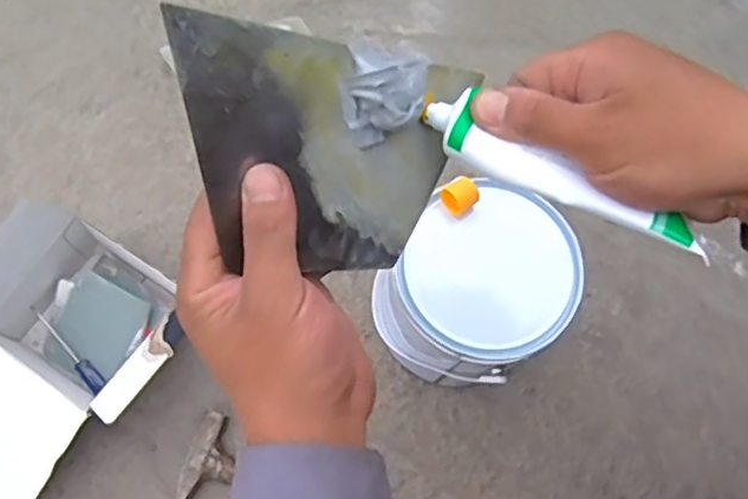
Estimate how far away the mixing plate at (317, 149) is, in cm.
31.7
